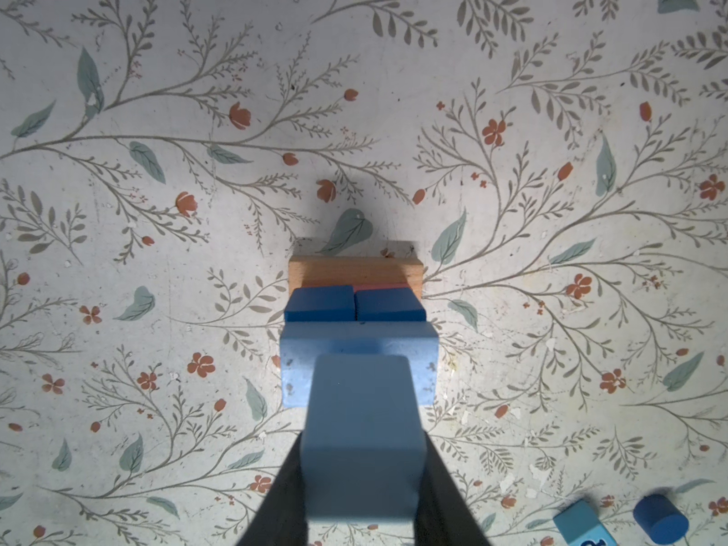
Give the depth of the tan bar seen at column 354, row 272 relative to the camera. [cm] Answer in JSON.
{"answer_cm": 16.9}
More than 18 cm between the camera and the spot at pixel column 456, row 487? Answer in JSON.
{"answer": false}
What's the spatial distance between the light blue bar seen at column 359, row 337 and the light blue cube seen at column 363, row 401 in cm? Answer in JSON.
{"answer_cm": 3.3}
Give me the range from the camera to the light blue cube seen at column 363, row 401. [cm] Answer in JSON.
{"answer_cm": 8.4}
